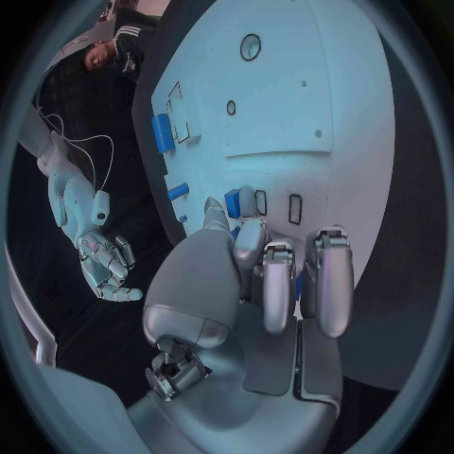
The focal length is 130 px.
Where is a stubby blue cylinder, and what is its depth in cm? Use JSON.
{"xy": [161, 125], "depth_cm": 18.7}
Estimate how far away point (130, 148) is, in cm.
65.5
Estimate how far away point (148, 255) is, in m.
0.958
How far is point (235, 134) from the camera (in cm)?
12.0
